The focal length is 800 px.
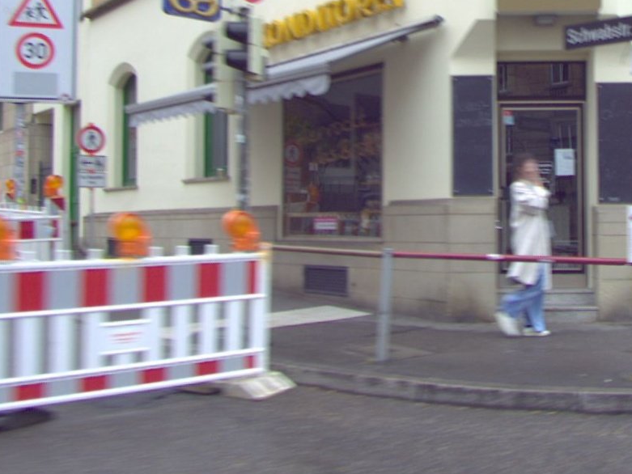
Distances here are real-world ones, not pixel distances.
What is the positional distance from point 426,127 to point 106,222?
932 centimetres

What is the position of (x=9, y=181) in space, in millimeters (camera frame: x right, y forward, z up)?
(-7315, 20828, 1334)

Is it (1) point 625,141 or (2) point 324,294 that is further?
(2) point 324,294

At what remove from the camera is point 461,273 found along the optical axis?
8.67 m

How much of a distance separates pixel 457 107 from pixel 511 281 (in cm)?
204

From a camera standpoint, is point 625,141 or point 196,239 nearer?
point 625,141

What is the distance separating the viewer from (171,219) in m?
14.3

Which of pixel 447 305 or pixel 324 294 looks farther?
pixel 324 294

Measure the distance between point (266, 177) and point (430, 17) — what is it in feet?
13.4

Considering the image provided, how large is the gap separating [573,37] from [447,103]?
2.67 m

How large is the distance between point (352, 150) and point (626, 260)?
4.87 m

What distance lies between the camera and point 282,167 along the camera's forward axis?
14.2 metres

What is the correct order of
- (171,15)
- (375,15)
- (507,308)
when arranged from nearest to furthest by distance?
(507,308)
(375,15)
(171,15)

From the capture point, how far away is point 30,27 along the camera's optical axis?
13488 millimetres

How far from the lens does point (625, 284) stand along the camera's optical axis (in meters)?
8.33

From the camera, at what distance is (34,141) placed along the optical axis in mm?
20865

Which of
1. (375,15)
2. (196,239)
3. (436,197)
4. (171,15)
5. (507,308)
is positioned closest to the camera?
(507,308)

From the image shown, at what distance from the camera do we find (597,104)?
27.7ft

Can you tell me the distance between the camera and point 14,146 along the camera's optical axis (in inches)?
848

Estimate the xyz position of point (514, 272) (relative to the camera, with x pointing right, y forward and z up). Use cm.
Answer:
(190, 750, -33)

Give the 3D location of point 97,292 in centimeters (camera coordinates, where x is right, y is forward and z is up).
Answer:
(-143, 572, -35)

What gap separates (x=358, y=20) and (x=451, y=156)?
2441mm

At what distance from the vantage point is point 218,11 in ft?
41.0
